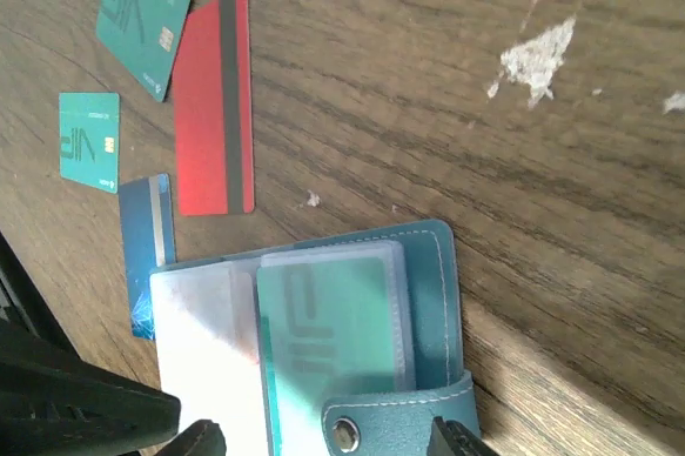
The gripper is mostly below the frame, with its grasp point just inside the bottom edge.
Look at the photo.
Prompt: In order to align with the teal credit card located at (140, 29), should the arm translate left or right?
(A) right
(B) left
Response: B

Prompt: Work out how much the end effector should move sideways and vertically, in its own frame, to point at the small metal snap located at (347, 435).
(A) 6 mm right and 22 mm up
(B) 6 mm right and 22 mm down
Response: B

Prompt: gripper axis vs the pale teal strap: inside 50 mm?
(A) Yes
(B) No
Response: A

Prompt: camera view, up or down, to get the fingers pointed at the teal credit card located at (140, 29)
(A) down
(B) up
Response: B

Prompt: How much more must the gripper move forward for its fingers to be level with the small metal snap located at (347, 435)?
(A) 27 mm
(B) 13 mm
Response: A

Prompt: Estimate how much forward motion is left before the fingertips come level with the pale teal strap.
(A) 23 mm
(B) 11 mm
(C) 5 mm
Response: A

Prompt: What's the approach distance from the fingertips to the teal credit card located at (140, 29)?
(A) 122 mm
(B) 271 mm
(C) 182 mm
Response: C

